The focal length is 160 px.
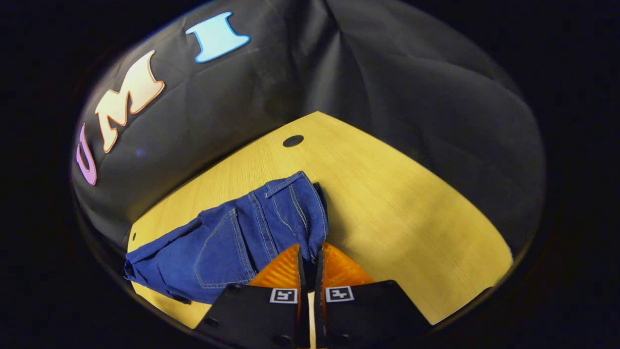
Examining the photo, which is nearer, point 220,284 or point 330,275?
point 330,275

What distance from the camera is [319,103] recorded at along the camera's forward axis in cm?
48.8

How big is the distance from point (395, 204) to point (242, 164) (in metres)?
0.37

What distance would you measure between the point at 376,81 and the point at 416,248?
2.014 ft

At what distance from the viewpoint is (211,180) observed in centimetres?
38.5

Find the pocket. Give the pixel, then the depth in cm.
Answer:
(222, 248), 17.5 cm

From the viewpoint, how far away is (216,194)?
12.94 inches

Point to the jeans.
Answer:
(165, 258)

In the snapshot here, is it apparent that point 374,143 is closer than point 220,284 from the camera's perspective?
No

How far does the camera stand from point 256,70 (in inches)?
13.00

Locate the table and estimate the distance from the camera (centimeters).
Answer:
(413, 213), 17.1 centimeters

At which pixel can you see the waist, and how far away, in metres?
[294, 203], 0.193 metres

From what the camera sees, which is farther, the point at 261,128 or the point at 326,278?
the point at 261,128

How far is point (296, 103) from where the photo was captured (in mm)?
452

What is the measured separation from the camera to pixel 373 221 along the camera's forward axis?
184 mm

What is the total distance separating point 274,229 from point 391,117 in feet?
2.04

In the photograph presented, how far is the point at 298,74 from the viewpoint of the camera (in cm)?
39.4

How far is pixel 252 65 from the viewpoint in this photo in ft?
1.03

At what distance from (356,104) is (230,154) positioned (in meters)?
0.50

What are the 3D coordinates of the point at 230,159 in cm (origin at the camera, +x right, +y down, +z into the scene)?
(-24.5, -5.5, 44.4)

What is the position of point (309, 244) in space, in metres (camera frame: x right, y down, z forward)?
(-0.001, 0.076, 0.139)
